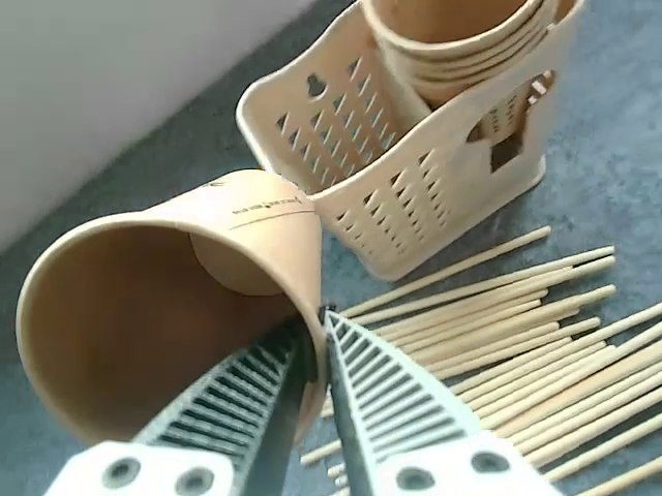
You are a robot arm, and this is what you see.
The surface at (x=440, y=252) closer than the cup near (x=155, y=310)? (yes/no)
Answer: No.
